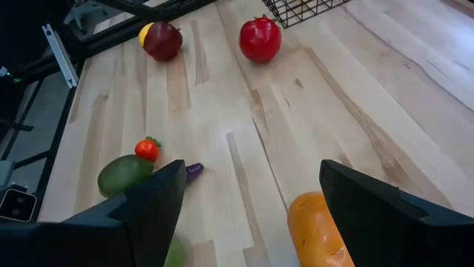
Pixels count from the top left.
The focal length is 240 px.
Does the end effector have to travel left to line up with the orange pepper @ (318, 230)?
no
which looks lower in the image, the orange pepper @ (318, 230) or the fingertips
the orange pepper @ (318, 230)
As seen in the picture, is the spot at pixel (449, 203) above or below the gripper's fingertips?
below
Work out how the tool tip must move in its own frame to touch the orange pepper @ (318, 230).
right 2.2 inches / down 3.4 inches / forward 2.3 inches
